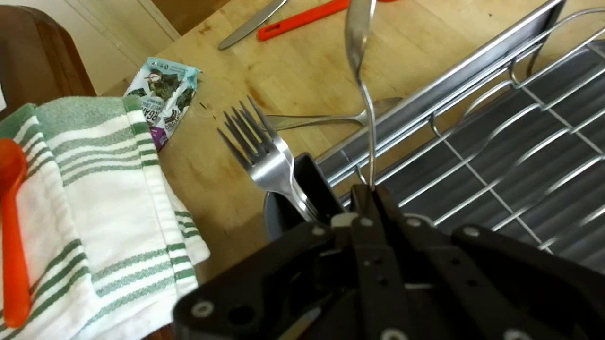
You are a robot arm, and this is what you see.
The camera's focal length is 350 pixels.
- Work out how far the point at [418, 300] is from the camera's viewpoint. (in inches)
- 3.6 inches
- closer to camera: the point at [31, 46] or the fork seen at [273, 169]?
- the fork seen at [273, 169]
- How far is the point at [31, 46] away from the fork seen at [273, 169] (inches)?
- 13.8 inches
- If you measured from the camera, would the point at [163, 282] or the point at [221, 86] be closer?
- the point at [163, 282]
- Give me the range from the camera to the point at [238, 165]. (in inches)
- 17.5 inches
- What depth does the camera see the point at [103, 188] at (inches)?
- 10.9 inches
